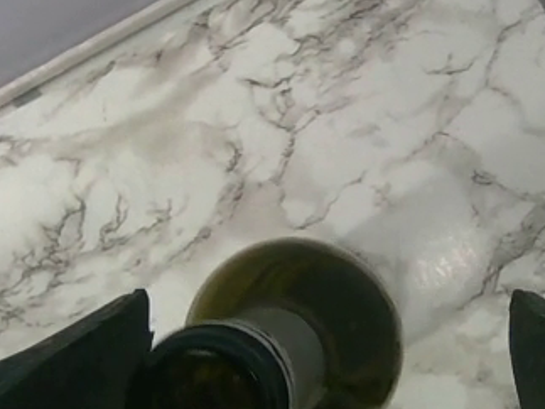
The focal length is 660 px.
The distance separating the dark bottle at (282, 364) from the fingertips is 31 millimetres.
